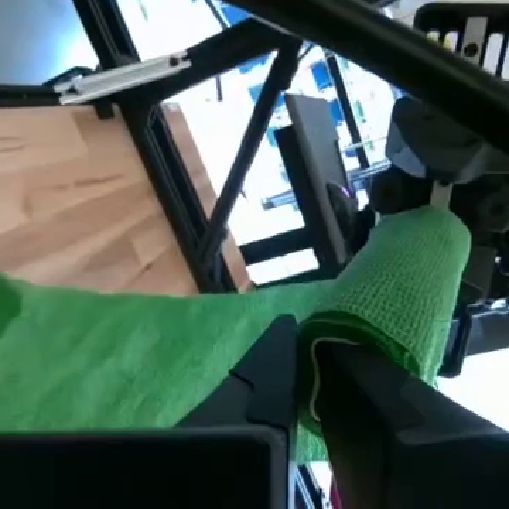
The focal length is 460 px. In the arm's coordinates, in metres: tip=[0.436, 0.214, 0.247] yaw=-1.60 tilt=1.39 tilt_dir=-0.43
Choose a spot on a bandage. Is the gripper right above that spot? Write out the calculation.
Bandage: at (331, 337)
Spot straight below the gripper: (310, 333)
Error right in the picture ≈ -0.012 m, after correcting for the viewing angle (in raw pixels, the point is right of the landing spot)
Error up in the picture ≈ -0.010 m
Picture right, in the arm's axes = (cos(yaw), sin(yaw)) = (cos(-1.60), sin(-1.60)) = (-0.029, -1.000)
Picture up, in the arm's axes = (-sin(yaw), cos(yaw)) = (1.000, -0.029)
Move = error right × picture right + error up × picture up = -0.012 × (-0.029, -1.000) + (-0.010) × (1.000, -0.029) = (-0.010, 0.012) m
Target = tip + move = (0.436, 0.214) + (-0.010, 0.012) = (0.426, 0.226) m
Length of the move = √((-0.010)² + 0.012²) = 0.016 m
Lined up (within 0.02 m)? 0.016 < 0.02, so yes
